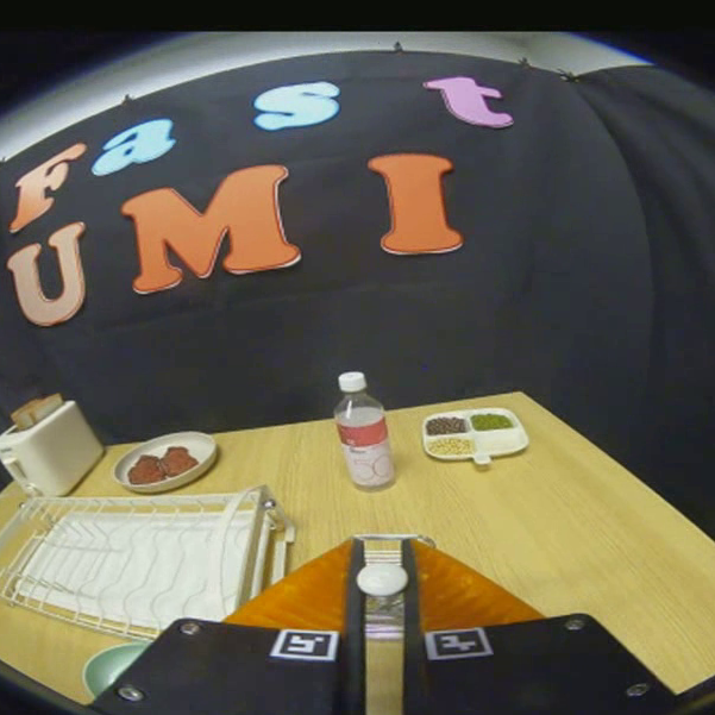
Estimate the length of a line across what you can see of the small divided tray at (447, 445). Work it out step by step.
True span ≈ 16.5 cm
Opposite edges: (422, 439), (524, 429)
Apparent span = sqrt((524 - 422)^2 + (439 - 429)^2) = 102 px
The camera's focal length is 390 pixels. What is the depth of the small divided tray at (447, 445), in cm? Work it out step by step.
Depth = focal length * true span / apparent span = 390 * 16.5 / 102 = 63.1 cm
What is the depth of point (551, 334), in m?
0.77
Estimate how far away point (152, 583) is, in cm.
34.4
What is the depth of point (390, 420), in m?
0.71
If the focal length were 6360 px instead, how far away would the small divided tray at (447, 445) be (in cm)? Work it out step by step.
Depth = focal length * true span / apparent span = 6360 * 16.5 / 102 = 1028.8 cm
